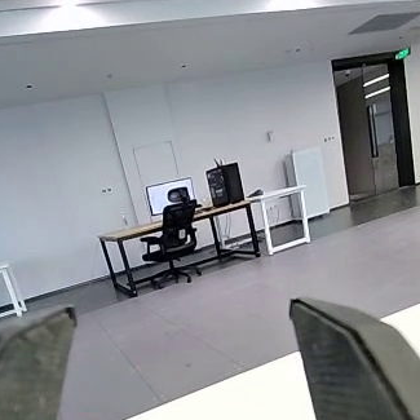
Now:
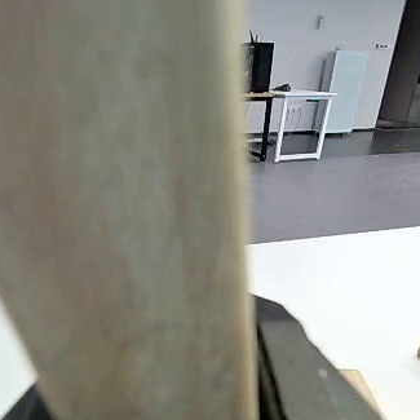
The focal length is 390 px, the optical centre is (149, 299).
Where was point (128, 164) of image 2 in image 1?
out of view
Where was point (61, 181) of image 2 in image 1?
out of view
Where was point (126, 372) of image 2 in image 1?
out of view
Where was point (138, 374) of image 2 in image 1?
out of view
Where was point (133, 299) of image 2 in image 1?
out of view
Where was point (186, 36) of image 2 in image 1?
out of view
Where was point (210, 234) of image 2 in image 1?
moved
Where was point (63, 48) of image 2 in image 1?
out of view
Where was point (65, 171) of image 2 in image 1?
out of view
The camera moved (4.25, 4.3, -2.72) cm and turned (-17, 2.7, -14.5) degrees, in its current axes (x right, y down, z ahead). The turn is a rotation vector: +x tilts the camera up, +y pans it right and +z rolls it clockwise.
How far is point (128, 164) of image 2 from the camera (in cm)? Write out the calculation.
Match in image 1: out of view, so can't triangulate
Estimated depth ≈ 4.0 cm
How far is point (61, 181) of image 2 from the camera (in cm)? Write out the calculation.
Match in image 1: out of view, so can't triangulate
Estimated depth ≈ 4.0 cm
